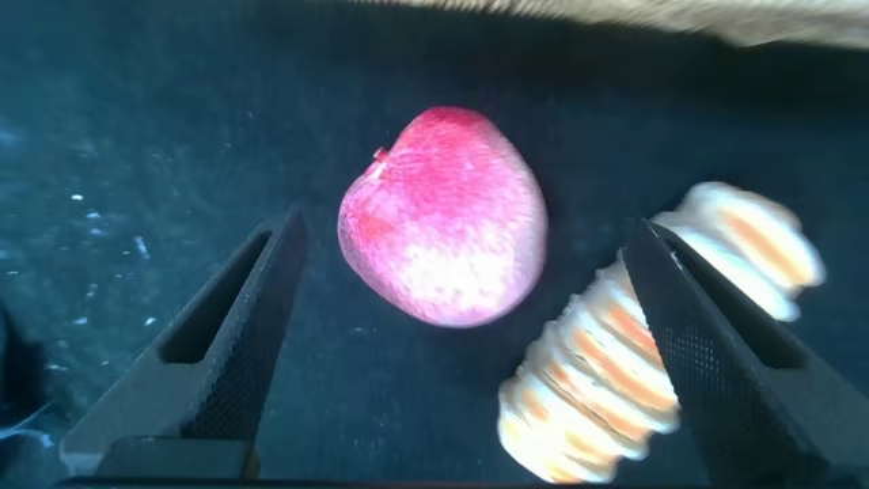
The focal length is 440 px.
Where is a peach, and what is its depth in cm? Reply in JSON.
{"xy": [446, 216], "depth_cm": 12.1}
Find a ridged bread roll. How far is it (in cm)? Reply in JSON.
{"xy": [638, 367], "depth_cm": 16.0}
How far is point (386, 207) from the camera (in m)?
0.125
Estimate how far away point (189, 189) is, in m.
0.188
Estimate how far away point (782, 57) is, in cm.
15.2
